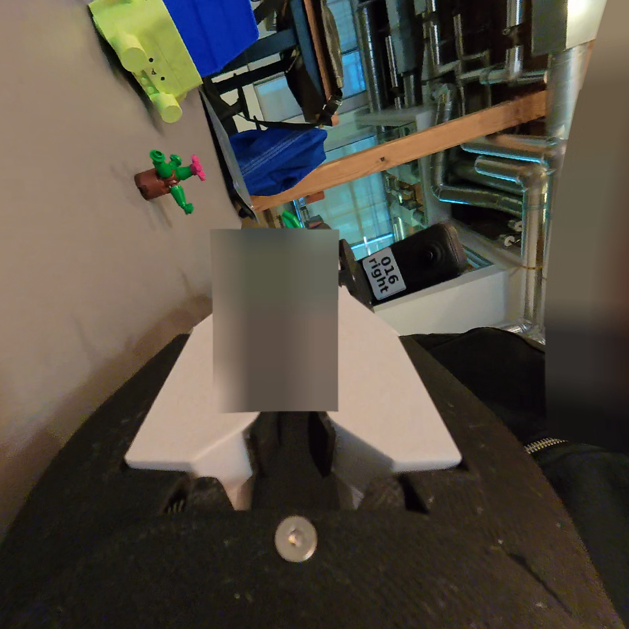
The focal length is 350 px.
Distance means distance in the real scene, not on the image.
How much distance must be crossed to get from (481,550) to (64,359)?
0.116 m

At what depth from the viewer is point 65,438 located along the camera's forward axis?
0.320 feet

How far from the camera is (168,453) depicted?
6.5 cm

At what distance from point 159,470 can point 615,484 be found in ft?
0.907

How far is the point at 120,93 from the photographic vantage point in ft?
0.689

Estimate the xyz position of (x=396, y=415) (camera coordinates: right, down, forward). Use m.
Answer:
(0.017, 0.021, 0.075)

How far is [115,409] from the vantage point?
7.3 cm

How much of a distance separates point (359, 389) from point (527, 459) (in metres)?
0.033

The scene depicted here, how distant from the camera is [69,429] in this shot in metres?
0.100

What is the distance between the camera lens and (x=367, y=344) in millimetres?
93

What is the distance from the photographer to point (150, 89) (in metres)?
0.237

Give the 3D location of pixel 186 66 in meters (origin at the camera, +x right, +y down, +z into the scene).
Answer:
(-0.091, -0.175, 0.236)

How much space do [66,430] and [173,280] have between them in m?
0.122

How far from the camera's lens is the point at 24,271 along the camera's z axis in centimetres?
9.9

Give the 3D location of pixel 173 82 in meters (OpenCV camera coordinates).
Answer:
(-0.102, -0.168, 0.241)

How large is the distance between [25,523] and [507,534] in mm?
76

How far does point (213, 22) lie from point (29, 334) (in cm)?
38.1

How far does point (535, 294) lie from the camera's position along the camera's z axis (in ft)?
9.816
